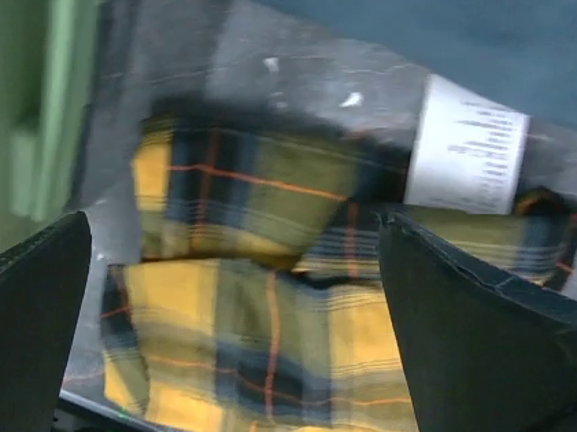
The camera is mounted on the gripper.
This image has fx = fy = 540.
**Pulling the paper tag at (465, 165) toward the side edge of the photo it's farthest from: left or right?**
left

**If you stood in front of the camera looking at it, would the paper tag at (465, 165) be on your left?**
yes

